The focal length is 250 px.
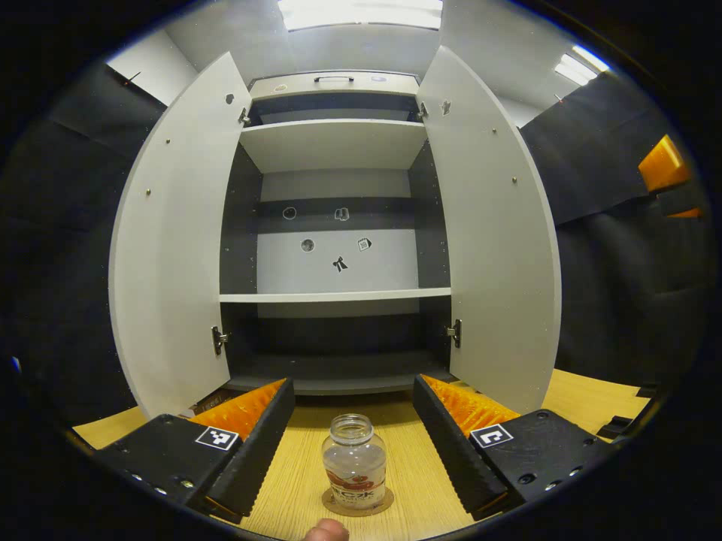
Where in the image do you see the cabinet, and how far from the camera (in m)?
(335, 143), 0.548 m

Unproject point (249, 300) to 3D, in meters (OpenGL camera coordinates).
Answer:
(-0.194, -0.059, -0.390)

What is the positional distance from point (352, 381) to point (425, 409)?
1.186 ft

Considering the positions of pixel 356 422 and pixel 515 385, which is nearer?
pixel 356 422

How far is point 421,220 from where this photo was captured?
24.76 inches

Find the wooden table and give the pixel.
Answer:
(414, 482)

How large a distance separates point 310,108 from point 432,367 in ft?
2.711

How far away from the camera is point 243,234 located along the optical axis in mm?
547

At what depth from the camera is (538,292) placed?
212mm

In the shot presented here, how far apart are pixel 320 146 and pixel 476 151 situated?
41.6cm

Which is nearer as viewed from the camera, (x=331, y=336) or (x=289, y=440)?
(x=289, y=440)

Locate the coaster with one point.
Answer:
(359, 513)

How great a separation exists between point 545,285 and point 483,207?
0.547ft

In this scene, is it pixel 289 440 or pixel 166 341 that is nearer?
pixel 166 341

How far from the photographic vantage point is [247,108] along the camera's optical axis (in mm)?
431

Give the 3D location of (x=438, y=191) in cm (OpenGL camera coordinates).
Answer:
(16.6, 19.1, -47.6)

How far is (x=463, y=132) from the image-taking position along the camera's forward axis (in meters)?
0.318

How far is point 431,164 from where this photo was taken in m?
0.500

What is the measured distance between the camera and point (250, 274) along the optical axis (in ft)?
1.957

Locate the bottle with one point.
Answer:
(354, 462)

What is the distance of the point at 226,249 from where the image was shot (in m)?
0.443
